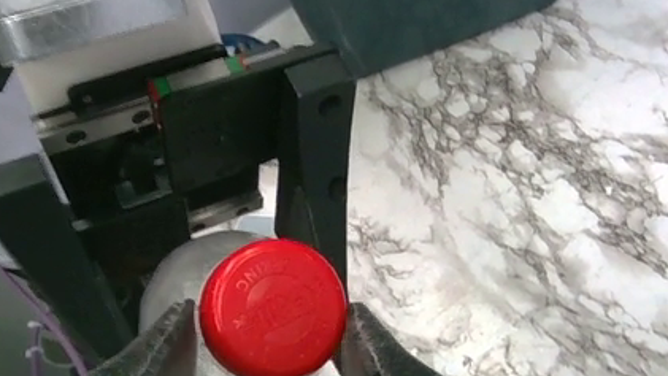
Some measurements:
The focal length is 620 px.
From the fingertips, the distance to the bottle at column 270, row 299 comes to 0.8 centimeters.
